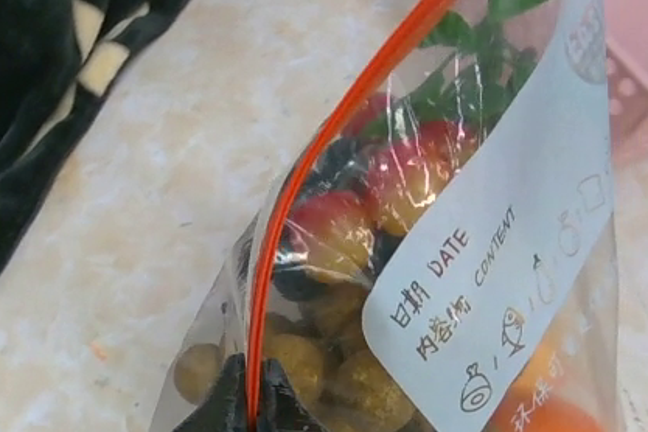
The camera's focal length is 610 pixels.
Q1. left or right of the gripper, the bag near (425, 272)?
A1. right

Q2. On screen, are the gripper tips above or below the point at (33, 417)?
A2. above

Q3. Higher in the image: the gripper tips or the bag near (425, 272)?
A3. the bag near (425, 272)

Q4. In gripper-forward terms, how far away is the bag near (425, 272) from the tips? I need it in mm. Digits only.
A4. 15

